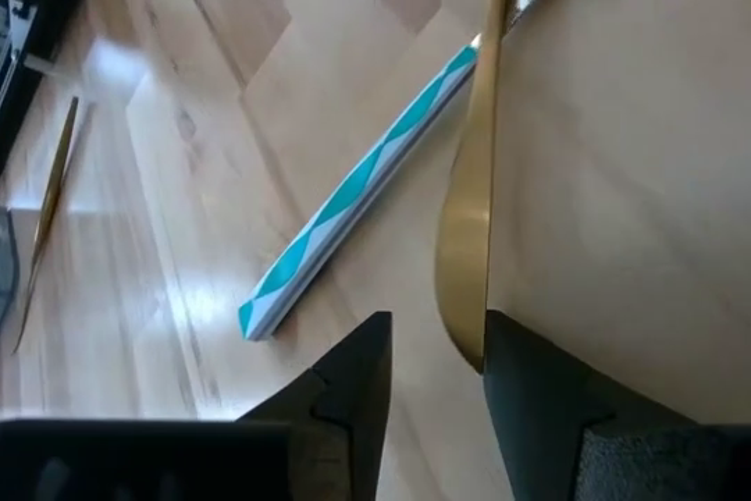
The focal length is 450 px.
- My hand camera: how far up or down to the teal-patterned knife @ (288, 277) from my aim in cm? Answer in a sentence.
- To bring the jaws onto the teal-patterned knife vertically in the wrist view, the gripper should travel 0.3 cm up.
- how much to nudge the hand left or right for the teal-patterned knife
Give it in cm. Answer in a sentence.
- To line the gripper up with the teal-patterned knife, it needs to move 4.4 cm to the left.
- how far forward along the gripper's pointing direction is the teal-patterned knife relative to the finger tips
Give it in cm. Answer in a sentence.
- Only counting the approach direction, the teal-patterned knife is forward of the fingertip plane by 2.8 cm.
